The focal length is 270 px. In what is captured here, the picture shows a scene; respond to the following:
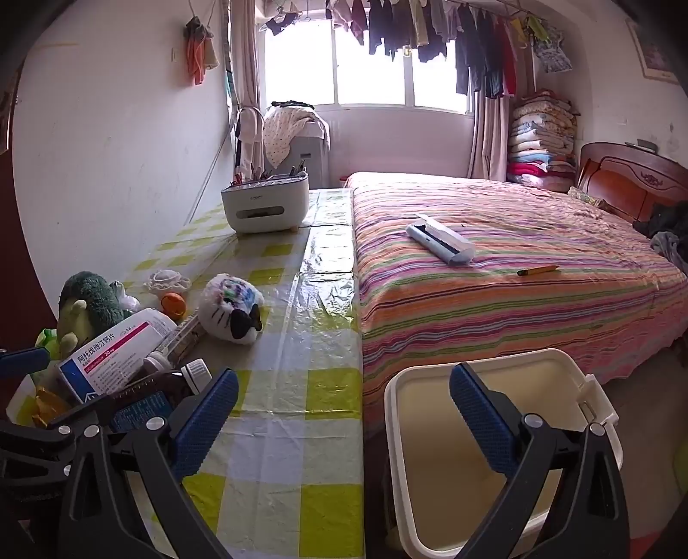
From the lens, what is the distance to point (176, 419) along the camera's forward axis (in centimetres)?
6.7

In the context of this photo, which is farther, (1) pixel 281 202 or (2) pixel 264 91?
(2) pixel 264 91

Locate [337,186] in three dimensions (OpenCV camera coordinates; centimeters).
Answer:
(-6.8, -109.7, 259.0)

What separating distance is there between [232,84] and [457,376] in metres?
1.980

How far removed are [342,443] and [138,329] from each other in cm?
24.6

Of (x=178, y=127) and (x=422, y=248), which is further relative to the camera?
(x=178, y=127)

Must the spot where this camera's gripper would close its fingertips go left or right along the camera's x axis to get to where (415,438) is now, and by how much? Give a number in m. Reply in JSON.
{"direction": "right", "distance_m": 0.068}

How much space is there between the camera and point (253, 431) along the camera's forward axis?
0.588 ft

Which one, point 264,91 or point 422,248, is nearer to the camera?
point 422,248

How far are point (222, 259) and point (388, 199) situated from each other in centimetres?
57.2

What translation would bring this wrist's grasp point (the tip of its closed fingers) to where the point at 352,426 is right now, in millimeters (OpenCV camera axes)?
(6, 66, 55)

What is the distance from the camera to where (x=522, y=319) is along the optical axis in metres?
0.352

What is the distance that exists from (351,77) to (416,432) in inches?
118.08

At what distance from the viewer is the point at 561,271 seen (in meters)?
0.372

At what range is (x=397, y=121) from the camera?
2281 mm

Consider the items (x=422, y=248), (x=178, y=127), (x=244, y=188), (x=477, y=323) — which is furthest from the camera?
(x=178, y=127)

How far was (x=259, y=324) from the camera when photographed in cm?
28.1

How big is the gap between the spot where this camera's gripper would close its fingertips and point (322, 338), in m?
0.147

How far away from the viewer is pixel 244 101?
4.471 feet

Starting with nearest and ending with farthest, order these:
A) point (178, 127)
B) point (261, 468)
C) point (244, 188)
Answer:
1. point (261, 468)
2. point (244, 188)
3. point (178, 127)

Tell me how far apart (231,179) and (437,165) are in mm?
2083

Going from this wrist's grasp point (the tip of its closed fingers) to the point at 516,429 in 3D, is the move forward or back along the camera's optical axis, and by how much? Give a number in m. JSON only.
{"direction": "back", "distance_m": 0.069}

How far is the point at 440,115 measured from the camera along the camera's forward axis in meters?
2.213

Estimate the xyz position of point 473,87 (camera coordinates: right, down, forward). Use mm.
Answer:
(1208, -1910, 1687)

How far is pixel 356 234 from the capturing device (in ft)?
1.948

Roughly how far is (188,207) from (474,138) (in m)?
2.703

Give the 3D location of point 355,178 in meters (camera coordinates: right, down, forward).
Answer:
(0.063, -0.602, 1.311)
